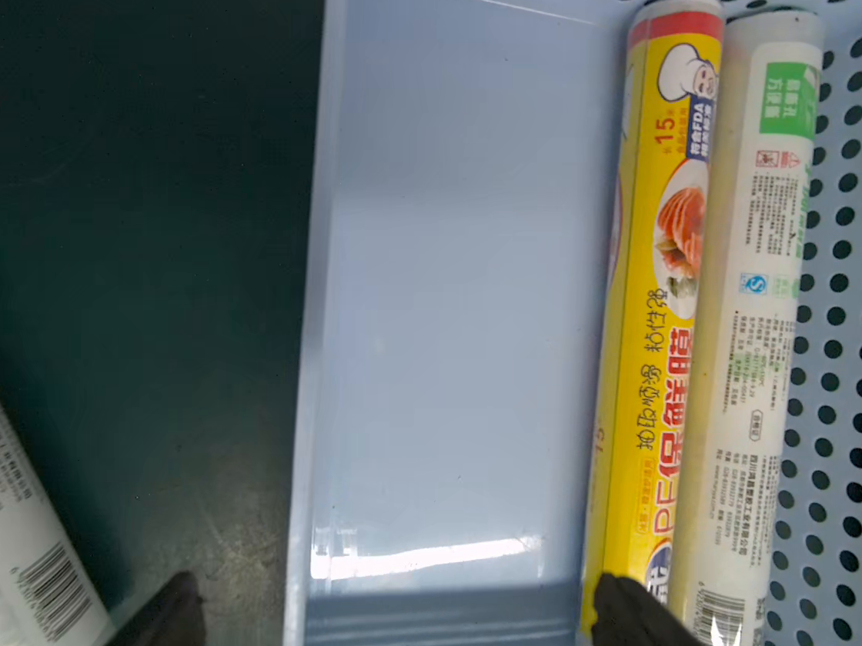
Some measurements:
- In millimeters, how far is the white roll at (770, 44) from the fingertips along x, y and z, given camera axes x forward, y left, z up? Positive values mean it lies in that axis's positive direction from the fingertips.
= (137, -163, 166)
